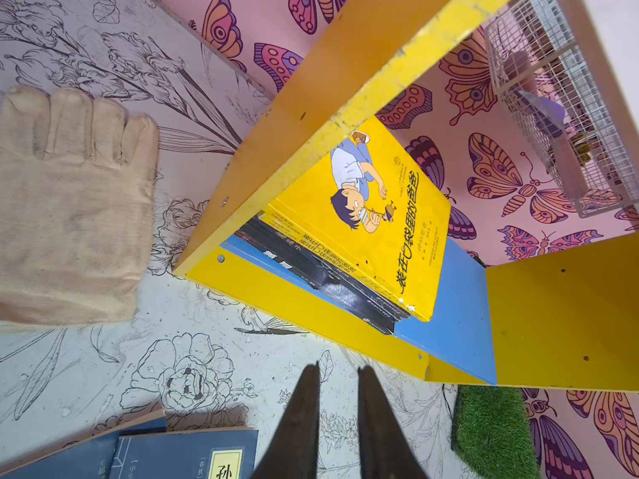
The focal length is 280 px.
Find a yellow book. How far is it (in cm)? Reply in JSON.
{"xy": [364, 210], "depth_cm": 26.5}
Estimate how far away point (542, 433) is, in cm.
67.7
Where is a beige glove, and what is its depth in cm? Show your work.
Location: (51, 250)
Opposite edges: (44, 325), (60, 89)
Apparent size = sqrt((60 - 44)^2 + (325 - 89)^2) = 237 px
Actual size ≈ 23.6 cm
Distance from the camera = focal length * actual size / apparent size = 280 * 23.6 / 237 = 27.9 cm
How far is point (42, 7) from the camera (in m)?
0.342
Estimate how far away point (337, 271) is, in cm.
26.4
